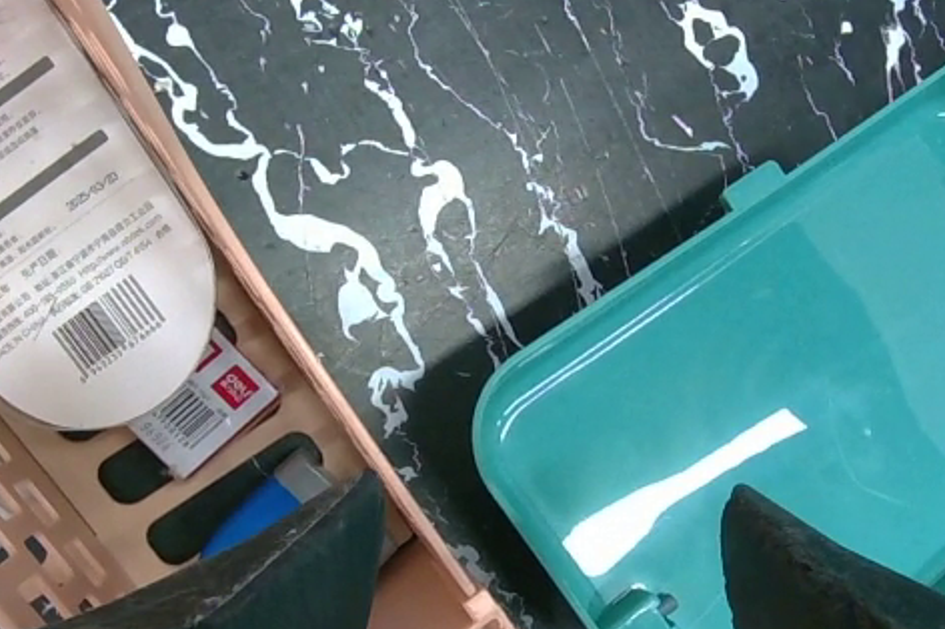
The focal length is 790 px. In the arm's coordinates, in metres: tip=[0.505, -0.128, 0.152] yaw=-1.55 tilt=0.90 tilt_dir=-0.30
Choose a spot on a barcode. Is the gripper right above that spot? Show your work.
Barcode: at (111, 325)
Spot straight below the gripper: (480, 468)
Error right in the image ≈ -0.086 m
Error up in the image ≈ 0.036 m
Image right, in the arm's axes = (cos(yaw), sin(yaw)) = (cos(-1.55), sin(-1.55)) = (0.021, -1.000)
Image up, in the arm's axes = (-sin(yaw), cos(yaw)) = (1.000, 0.021)
Move = error right × image right + error up × image up = -0.086 × (0.021, -1.000) + 0.036 × (1.000, 0.021) = (0.034, 0.087) m
Goal = tip + move = (0.505, -0.128) + (0.034, 0.087) = (0.539, -0.041) m
Distance to move = √(0.034² + 0.087²) = 0.093 m
Lined up (within 0.02 m)? 0.093 ≥ 0.02, so no
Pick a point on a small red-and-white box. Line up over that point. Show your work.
Small red-and-white box: at (207, 409)
Spot straight below the gripper: (480, 468)
Error right in the image ≈ -0.065 m
Error up in the image ≈ 0.012 m
Image right, in the arm's axes = (cos(yaw), sin(yaw)) = (cos(-1.55), sin(-1.55)) = (0.021, -1.000)
Image up, in the arm's axes = (-sin(yaw), cos(yaw)) = (1.000, 0.021)
Move = error right × image right + error up × image up = -0.065 × (0.021, -1.000) + 0.012 × (1.000, 0.021) = (0.011, 0.065) m
Goal = tip + move = (0.505, -0.128) + (0.011, 0.065) = (0.516, -0.063) m
Distance to move = √(0.011² + 0.065²) = 0.066 m
Lined up before moving (within 0.02 m)? 0.066 ≥ 0.02, so no
